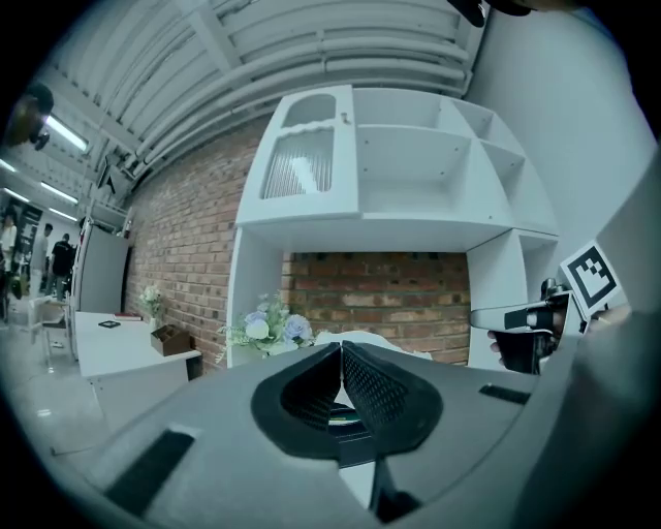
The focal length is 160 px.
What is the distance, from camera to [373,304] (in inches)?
21.86

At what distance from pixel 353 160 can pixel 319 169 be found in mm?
82

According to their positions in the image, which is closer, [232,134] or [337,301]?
[337,301]

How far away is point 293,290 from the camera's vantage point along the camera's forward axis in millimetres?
611

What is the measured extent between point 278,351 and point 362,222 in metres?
0.316

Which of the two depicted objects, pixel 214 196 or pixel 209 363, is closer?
pixel 209 363

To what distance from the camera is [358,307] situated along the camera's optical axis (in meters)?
0.561

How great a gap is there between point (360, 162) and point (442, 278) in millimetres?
531

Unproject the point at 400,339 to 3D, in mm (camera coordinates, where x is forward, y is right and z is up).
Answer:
(516, 242, -272)

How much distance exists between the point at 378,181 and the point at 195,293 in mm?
1077

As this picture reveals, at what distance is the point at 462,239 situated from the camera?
363mm

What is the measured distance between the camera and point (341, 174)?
31.2cm

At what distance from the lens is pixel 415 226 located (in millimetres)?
324

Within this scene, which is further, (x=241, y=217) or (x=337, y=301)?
(x=337, y=301)

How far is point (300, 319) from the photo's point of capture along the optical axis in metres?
0.349

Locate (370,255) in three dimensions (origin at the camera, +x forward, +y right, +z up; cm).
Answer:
(59.0, 14.0, 3.6)

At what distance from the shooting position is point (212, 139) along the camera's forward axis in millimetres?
1019

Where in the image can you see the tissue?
(363, 339)
